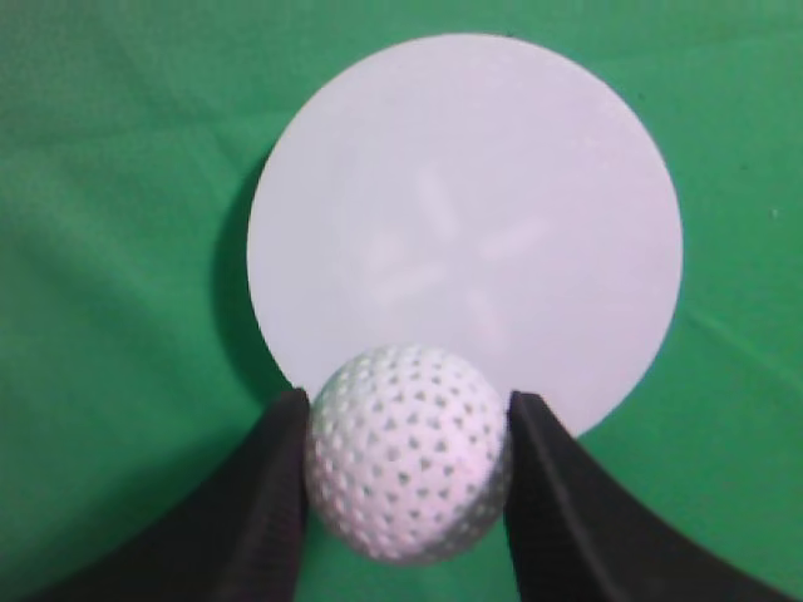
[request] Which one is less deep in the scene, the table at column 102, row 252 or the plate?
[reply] The plate.
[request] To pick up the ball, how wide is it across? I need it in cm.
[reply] 3.4 centimeters.
